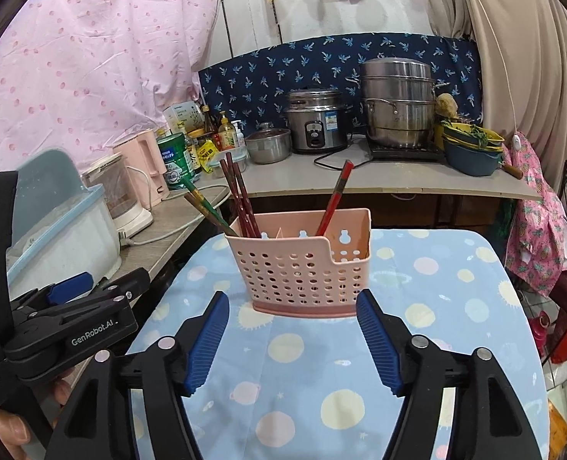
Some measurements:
(1) Out of the point at (249, 79) and the point at (427, 218), which is closer in? Answer in a sentence.
Solution: Of the point at (249, 79) and the point at (427, 218), nearest the camera position is the point at (427, 218).
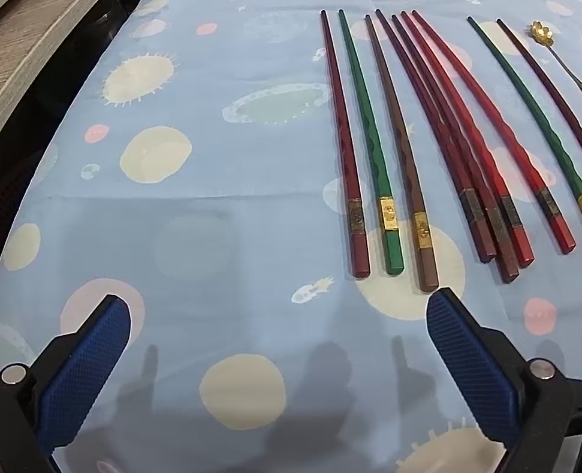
(2) Out of the point at (393, 95) and the point at (253, 422), which is closer in? Answer in a sentence.
Solution: Of the point at (393, 95) and the point at (253, 422), nearest the camera position is the point at (253, 422).
